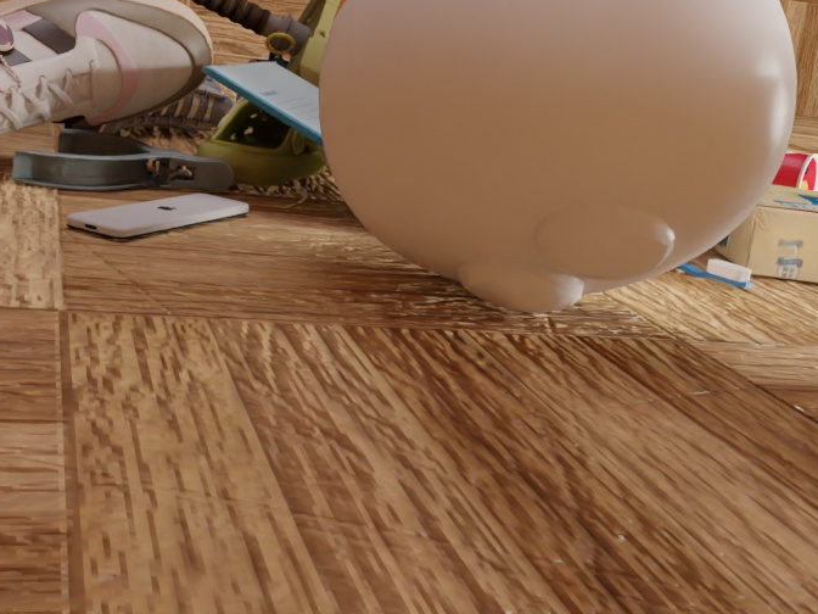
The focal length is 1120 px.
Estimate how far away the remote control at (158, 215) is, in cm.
73.5
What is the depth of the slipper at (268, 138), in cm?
96.0
